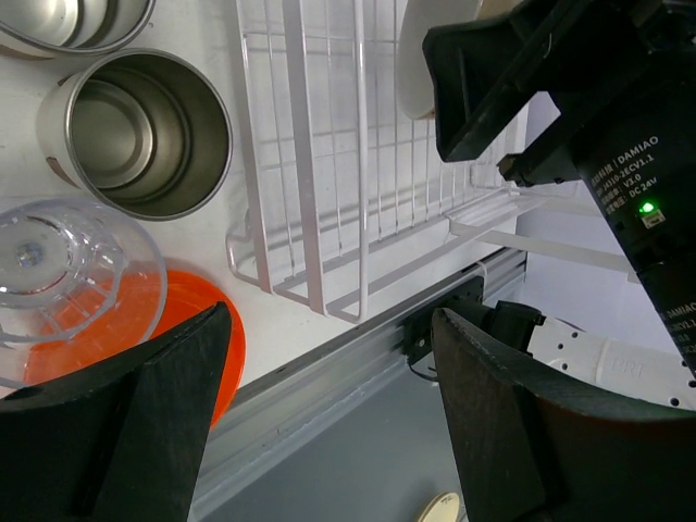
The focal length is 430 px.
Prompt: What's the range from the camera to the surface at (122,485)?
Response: 8.0 centimeters or so.

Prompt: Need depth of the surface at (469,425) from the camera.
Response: Close to 10.4 centimeters.

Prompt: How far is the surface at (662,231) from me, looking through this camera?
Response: Looks like 14.8 centimeters.

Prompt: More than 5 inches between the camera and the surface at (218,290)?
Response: yep

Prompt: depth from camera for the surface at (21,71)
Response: Approximately 22.0 centimeters.

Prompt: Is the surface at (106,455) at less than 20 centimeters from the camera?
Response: yep

